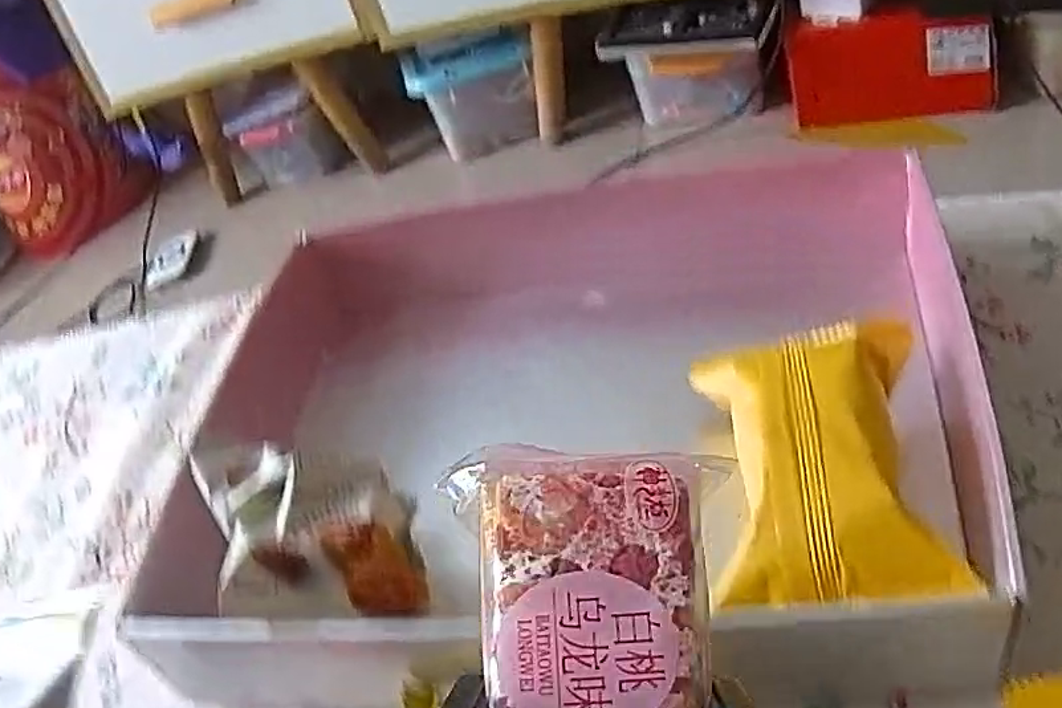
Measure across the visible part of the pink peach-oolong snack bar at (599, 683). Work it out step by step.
Real size: about 2.8 cm
Endpoints: (489, 689), (706, 679)
Apparent size = sqrt((706 - 489)^2 + (689 - 679)^2) = 217 px
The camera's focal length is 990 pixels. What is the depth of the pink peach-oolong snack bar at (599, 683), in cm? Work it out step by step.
Distance from the camera = focal length * real size / apparent size = 990 * 2.8 / 217 = 12.8 cm
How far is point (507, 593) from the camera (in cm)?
13.0
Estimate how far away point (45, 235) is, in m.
1.231
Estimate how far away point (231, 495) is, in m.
0.276
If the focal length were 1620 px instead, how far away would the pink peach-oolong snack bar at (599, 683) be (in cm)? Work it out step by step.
Distance from the camera = focal length * real size / apparent size = 1620 * 2.8 / 217 = 20.9 cm
